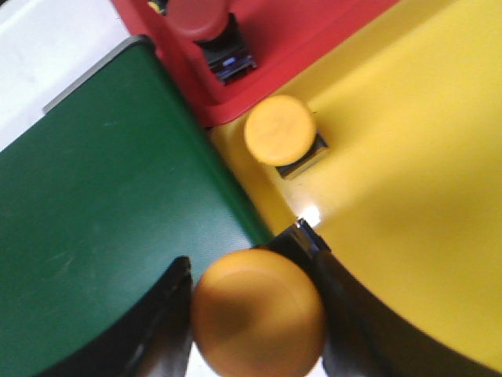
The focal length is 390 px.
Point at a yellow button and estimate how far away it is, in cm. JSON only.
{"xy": [279, 131], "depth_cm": 20.5}
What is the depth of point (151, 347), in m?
0.070
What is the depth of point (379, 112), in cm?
26.9
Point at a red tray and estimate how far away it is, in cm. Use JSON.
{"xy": [288, 33], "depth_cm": 28.7}
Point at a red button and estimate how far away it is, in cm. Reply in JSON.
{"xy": [199, 20], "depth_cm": 22.1}
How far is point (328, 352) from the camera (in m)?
0.097
